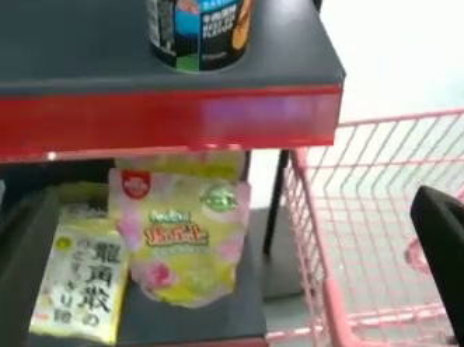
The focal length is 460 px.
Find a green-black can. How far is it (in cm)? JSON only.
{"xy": [199, 14], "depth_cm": 25.6}
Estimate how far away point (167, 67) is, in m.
0.290
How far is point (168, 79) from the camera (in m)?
0.283
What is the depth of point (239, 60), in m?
0.294
